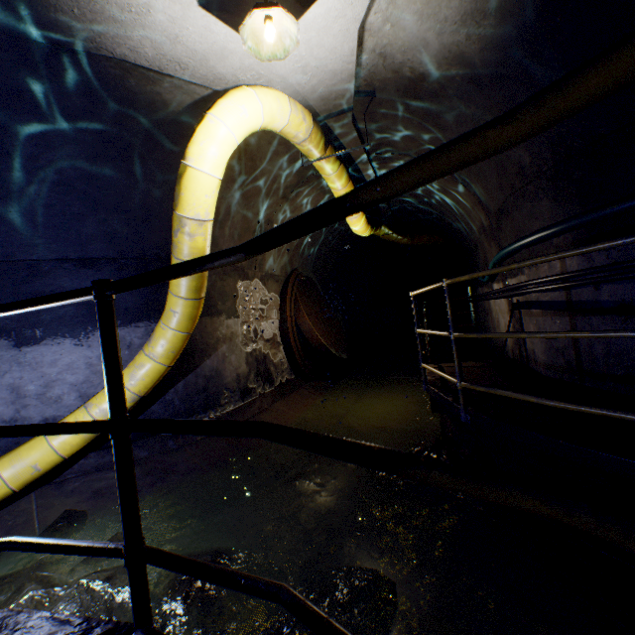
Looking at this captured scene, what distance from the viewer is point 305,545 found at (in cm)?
288

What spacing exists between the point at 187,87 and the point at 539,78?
357 centimetres

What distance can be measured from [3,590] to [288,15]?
488 centimetres

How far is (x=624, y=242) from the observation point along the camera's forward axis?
1.69 meters

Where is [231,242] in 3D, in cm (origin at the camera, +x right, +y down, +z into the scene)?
(-152, -133, 562)

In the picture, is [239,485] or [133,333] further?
[133,333]

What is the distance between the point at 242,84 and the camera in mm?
3557

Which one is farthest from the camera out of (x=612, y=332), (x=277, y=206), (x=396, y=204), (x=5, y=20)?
(x=396, y=204)

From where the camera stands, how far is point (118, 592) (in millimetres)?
2244

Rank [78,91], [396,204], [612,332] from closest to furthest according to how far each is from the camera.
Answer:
[612,332], [78,91], [396,204]

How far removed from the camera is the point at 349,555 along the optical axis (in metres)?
2.69

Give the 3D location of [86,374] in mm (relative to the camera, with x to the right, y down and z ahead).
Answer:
(-3042, 752, 4188)

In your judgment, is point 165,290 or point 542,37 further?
point 165,290

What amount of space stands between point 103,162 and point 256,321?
3.58 m

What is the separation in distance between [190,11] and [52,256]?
10.5 ft

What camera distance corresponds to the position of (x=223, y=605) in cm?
213

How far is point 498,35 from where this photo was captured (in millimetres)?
2814

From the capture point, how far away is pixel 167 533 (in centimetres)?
326

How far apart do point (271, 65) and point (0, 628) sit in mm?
4456

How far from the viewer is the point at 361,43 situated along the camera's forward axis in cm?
334

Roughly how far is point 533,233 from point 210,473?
4877 millimetres

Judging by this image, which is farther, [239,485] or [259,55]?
[239,485]

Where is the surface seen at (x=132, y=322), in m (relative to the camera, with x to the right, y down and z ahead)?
(-2.61, 0.08, 4.47)
